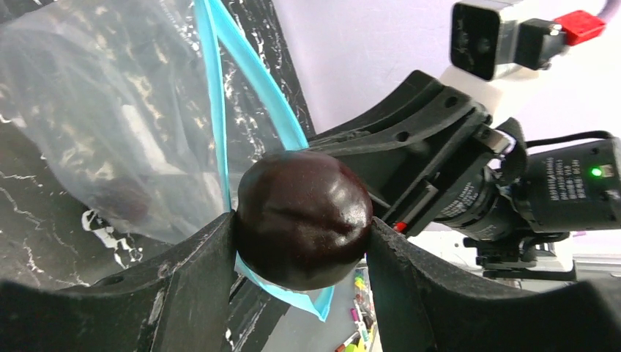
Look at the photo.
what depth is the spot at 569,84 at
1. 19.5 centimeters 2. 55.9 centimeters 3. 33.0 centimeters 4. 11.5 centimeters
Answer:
2.
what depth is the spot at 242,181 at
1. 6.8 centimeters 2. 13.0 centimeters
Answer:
2.
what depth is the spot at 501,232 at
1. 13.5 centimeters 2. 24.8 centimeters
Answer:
2.
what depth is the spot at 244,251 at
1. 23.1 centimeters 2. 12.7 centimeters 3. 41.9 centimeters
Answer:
2.
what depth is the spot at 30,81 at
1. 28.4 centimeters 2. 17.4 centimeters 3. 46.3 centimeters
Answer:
1.
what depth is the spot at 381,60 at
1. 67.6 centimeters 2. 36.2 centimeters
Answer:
1.
